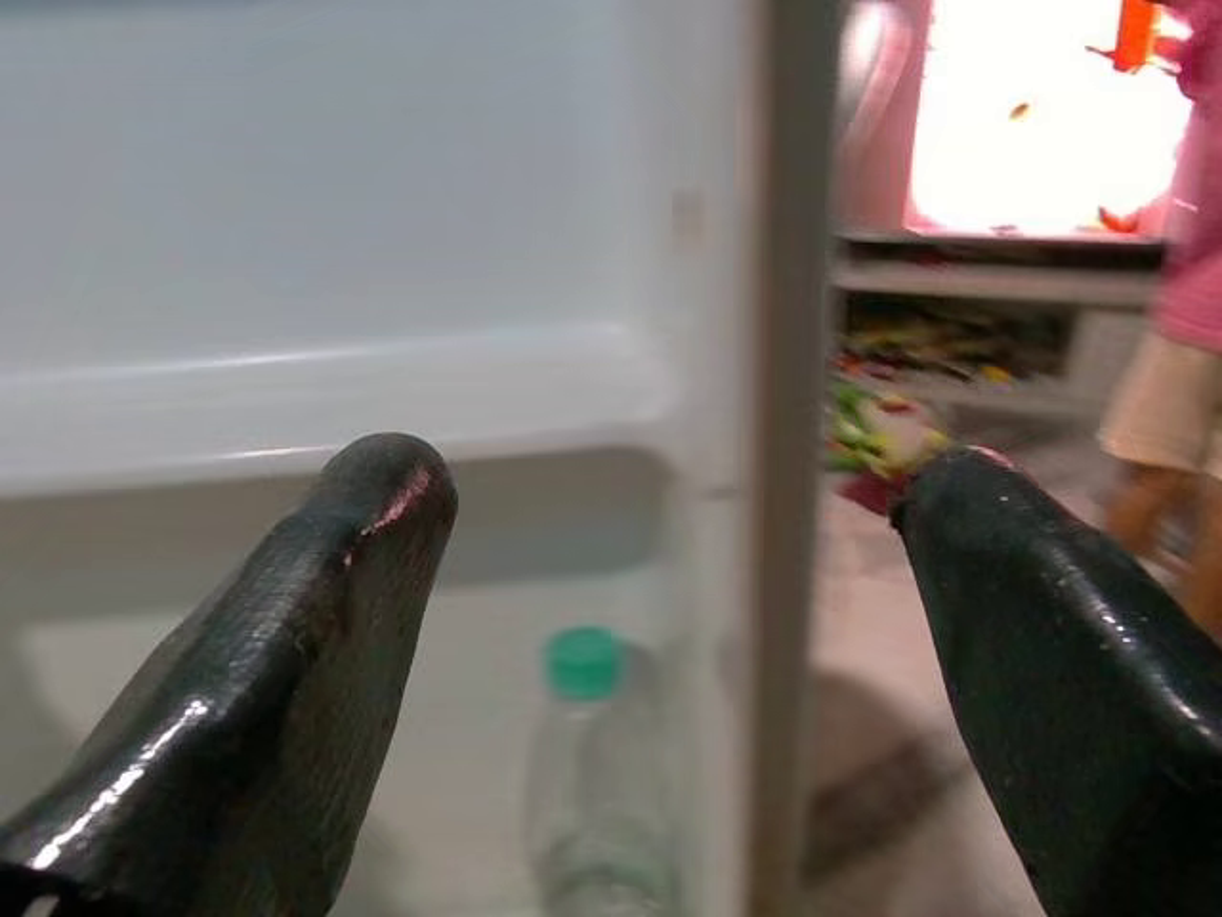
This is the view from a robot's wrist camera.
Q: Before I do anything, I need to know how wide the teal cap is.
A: About 2.8 cm.
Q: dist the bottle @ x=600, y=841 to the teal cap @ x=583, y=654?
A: About 9.8 cm.
